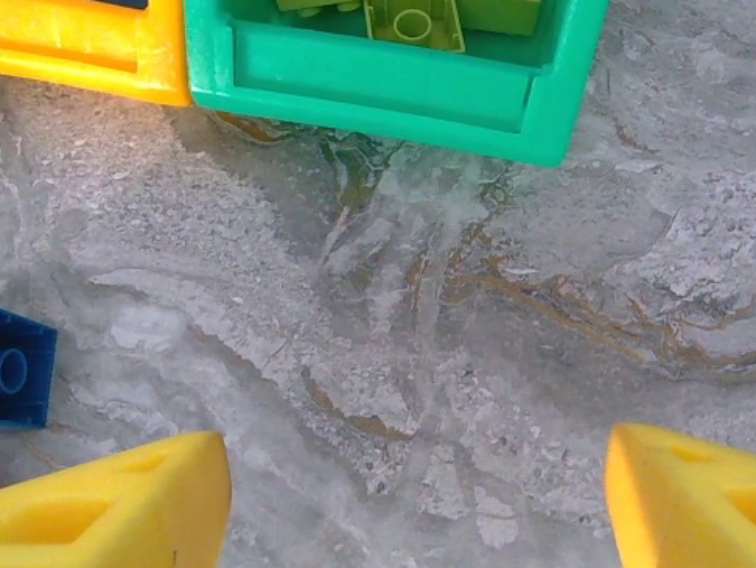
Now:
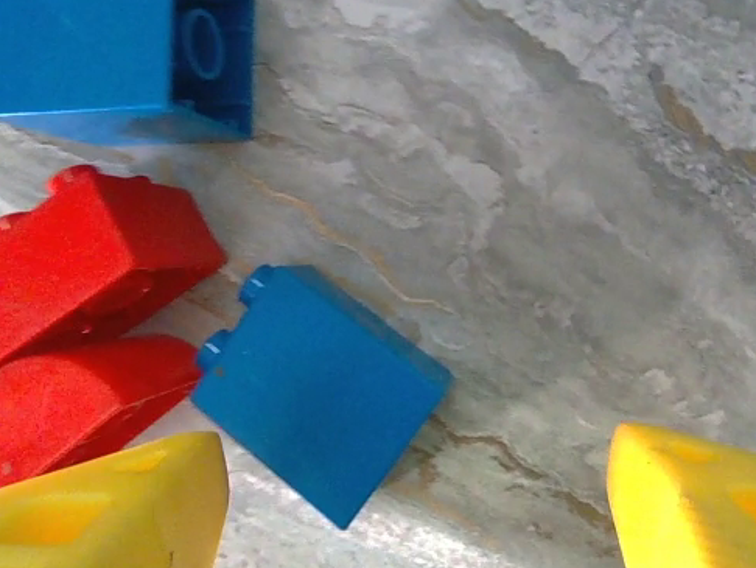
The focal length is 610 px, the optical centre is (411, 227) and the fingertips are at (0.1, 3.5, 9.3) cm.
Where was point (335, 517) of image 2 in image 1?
out of view
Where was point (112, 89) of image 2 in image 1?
out of view
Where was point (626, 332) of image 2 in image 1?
[290, 544]
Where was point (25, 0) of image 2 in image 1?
out of view
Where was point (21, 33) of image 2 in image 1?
out of view
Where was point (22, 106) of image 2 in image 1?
out of view
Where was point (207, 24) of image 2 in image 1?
[16, 356]
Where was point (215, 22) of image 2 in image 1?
[22, 354]
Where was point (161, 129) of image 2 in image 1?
out of view
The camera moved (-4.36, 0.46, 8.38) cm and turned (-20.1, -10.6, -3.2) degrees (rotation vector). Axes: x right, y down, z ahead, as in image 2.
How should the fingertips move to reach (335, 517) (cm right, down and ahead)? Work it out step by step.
Same point in image 1: out of view, so can't triangulate
Depth: about 10.7 cm
Right of the camera = (x - centre x) * depth / focal length = (335 - 411) * 10.7 / 610 = -1.3 cm
Down from the camera = (y - centre y) * depth / focal length = (517 - 227) * 10.7 / 610 = 5.1 cm
Offset = (right, down, depth) - fingertips = (-1.3, 5.1, 10.7) - (0.1, 3.5, 9.3) = (-1.4, 1.6, 1.4) cm
Is that point where the fingertips would close? no
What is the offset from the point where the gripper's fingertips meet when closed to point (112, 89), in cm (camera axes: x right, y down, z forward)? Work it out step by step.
Same point in image 1: out of view, so can't triangulate
Depth: about 10.1 cm
Right of the camera = (x - centre x) * depth / focal length = (112 - 411) * 10.1 / 610 = -5.0 cm
Down from the camera = (y - centre y) * depth / focal length = (89 - 227) * 10.1 / 610 = -2.3 cm
Offset = (right, down, depth) - fingertips = (-5.0, -2.3, 10.1) - (0.1, 3.5, 9.3) = (-5.1, -5.8, 0.8) cm
Is that point where the fingertips would close? no
